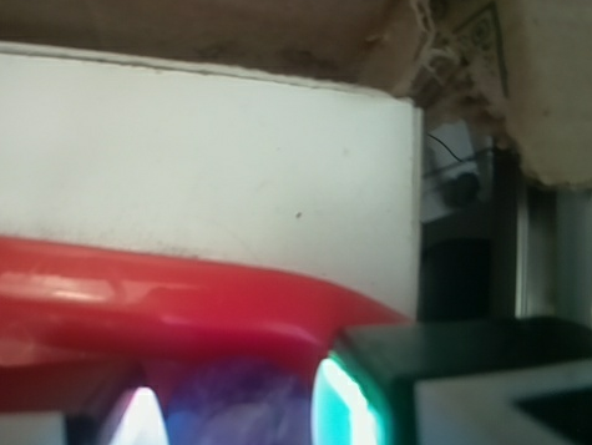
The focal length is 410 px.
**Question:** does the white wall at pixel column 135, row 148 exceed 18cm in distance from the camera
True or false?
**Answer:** false

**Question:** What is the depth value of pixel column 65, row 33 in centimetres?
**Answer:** 9

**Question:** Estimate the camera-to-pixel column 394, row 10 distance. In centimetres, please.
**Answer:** 9

